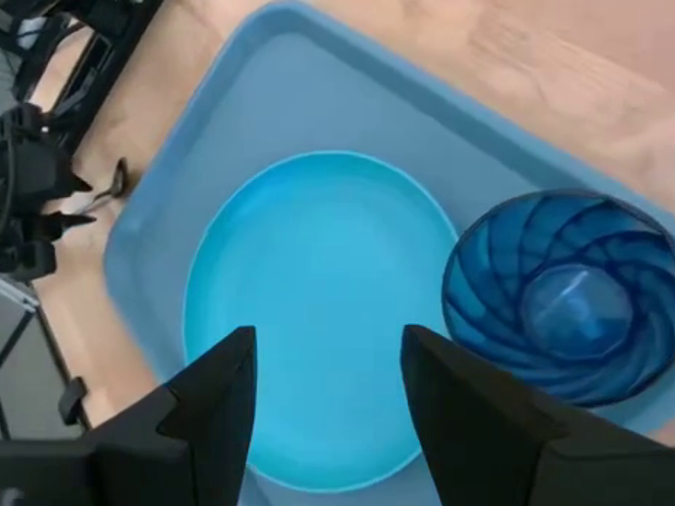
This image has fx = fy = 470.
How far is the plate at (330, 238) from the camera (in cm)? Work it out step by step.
Actual size ≈ 25.2 cm
Opposite edges: (278, 482), (349, 153)
Size in pixels = √((349 - 278)² + (482 - 153)²) = 337 px
Depth = focal length · actual size / size in pixels = 470 · 25.2 / 337 = 35.1 cm
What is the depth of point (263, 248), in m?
0.408
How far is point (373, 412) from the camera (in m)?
0.332
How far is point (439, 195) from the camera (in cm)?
33.4
